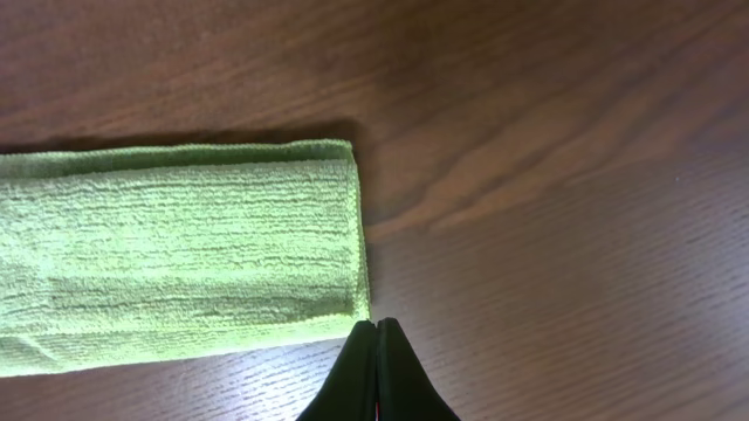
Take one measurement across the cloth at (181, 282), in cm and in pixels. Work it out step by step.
True size ≈ 11.1 cm
Edges: (172, 147), (186, 357)
Size in pixels = sqrt((186 - 172)^2 + (357 - 147)^2) = 210 px
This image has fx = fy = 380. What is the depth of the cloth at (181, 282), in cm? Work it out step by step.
Depth = focal length * true size / size in pixels = 380 * 11.1 / 210 = 20.1 cm
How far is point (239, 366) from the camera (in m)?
0.208
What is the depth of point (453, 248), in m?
0.206
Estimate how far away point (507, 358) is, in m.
0.213
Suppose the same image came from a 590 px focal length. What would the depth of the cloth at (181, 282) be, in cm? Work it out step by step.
Depth = focal length * true size / size in pixels = 590 * 11.1 / 210 = 31.2 cm
